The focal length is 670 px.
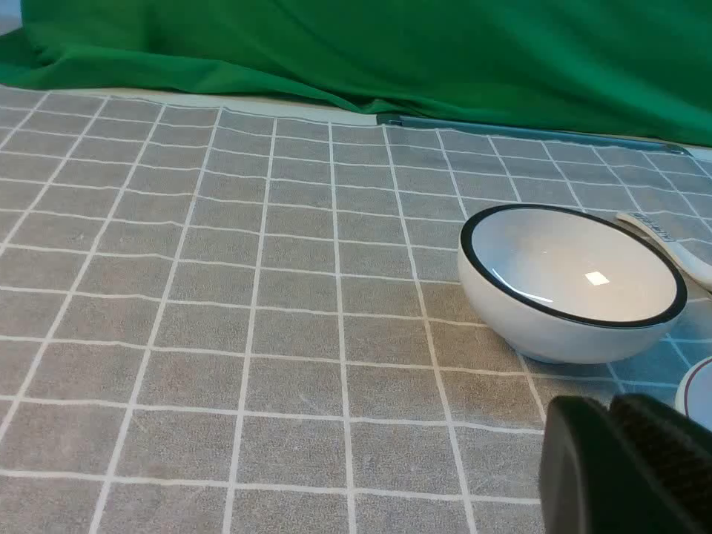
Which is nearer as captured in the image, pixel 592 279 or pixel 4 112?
pixel 592 279

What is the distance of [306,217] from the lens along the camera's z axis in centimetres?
44.1

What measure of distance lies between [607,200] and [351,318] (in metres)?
0.27

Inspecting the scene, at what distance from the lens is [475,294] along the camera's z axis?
33.2cm

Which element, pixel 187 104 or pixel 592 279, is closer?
pixel 592 279

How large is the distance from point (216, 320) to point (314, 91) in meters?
0.32

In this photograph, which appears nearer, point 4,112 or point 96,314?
point 96,314

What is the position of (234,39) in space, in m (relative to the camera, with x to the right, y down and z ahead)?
(-0.105, -0.198, 0.584)

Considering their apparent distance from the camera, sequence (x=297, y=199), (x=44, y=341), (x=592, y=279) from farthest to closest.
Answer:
(x=297, y=199), (x=592, y=279), (x=44, y=341)

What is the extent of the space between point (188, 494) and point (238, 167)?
0.28 m

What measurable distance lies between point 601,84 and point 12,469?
57.2 cm

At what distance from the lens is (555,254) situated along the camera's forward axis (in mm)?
388

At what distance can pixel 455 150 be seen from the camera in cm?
56.3

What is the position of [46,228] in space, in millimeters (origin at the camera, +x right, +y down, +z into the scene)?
(-182, -23, 391)

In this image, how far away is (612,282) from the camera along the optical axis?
0.37 metres

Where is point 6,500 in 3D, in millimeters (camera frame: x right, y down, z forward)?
(-131, 88, 248)

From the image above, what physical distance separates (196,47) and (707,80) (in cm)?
47.2

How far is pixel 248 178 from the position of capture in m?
0.47

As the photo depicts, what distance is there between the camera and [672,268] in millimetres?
348

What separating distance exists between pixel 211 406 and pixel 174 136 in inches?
10.81

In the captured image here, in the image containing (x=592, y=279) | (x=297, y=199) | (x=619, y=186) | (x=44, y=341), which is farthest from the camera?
(x=619, y=186)

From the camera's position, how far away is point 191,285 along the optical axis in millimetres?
367

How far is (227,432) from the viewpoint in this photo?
289 mm
